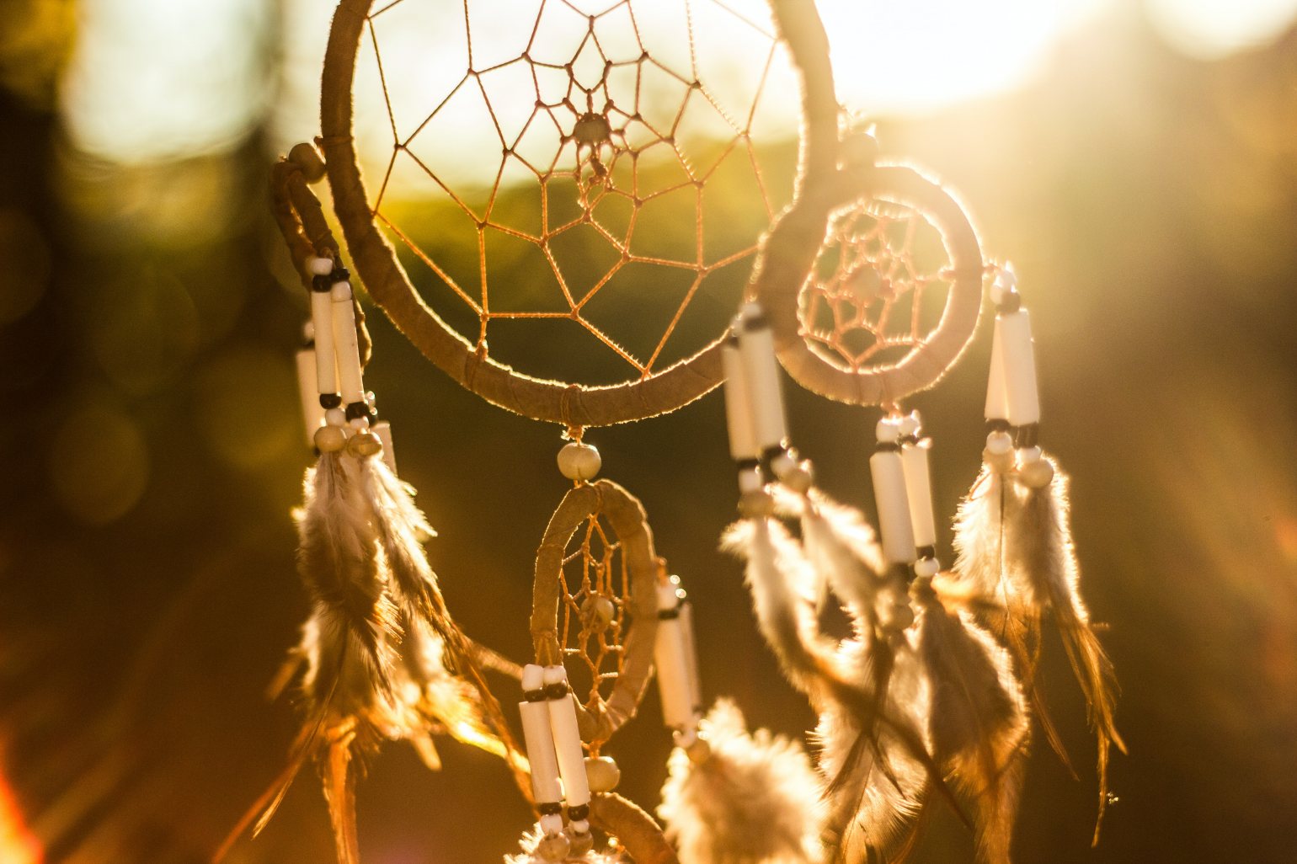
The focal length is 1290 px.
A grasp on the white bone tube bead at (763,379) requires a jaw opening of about 6 millimetres.
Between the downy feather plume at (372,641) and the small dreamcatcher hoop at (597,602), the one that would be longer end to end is the downy feather plume.
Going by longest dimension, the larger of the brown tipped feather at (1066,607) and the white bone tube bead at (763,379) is the brown tipped feather.
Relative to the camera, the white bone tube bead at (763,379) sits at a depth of 253 millimetres.
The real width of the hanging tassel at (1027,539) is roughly 31 millimetres.
